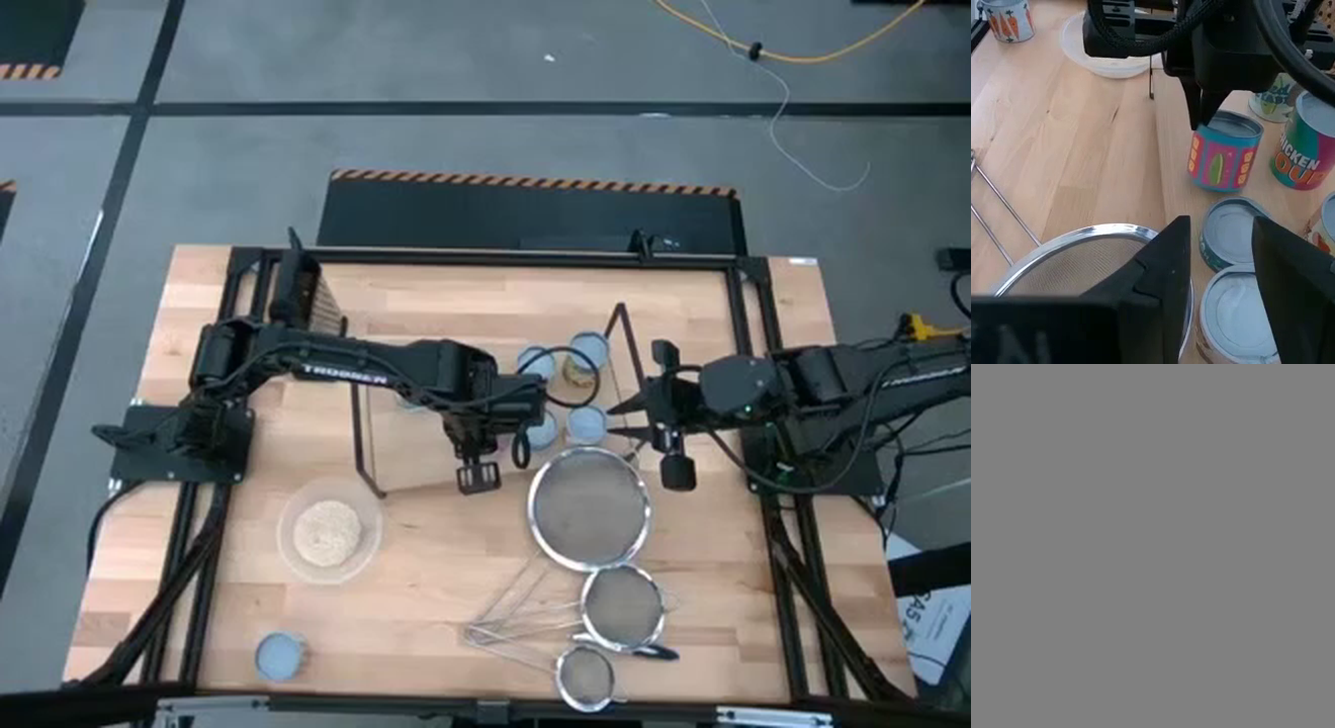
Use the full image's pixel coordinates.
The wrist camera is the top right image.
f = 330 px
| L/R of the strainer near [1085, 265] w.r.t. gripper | Left. |
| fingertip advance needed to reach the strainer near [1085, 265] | 162 mm. |
